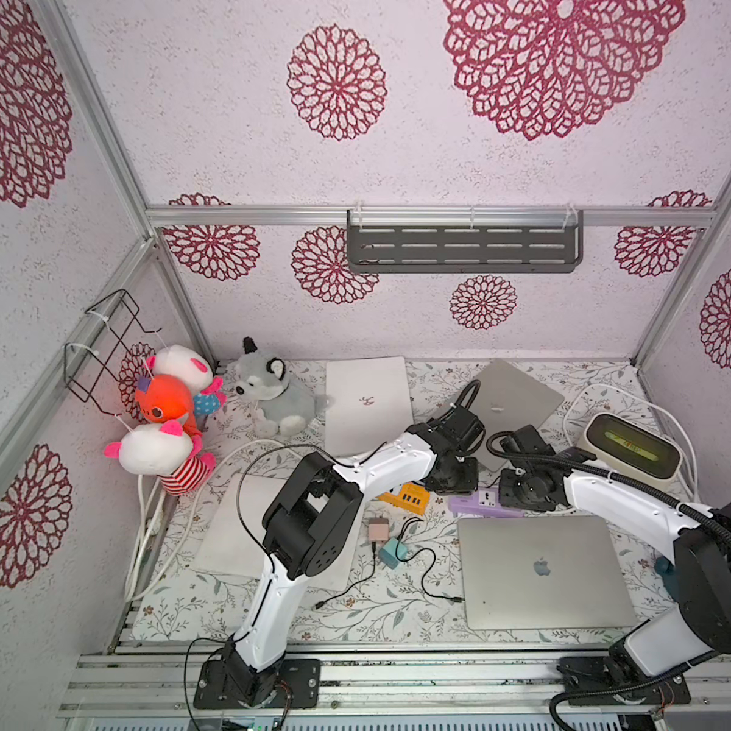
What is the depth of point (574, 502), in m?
0.628
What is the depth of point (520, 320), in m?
1.190
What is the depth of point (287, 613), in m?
0.610
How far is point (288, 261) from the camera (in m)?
1.046
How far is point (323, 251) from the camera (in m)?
1.027
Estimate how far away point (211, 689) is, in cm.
74.2
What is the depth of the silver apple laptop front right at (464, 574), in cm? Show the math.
Edges: (457, 518), (471, 631)
True size ≈ 21.6 cm
Size in the image = sqrt((471 - 457)^2 + (631 - 518)^2) = 114 px
Focal length ≈ 450 px
Distance from the camera = focal length * true size / size in the image = 450 * 21.6 / 114 = 85.3 cm
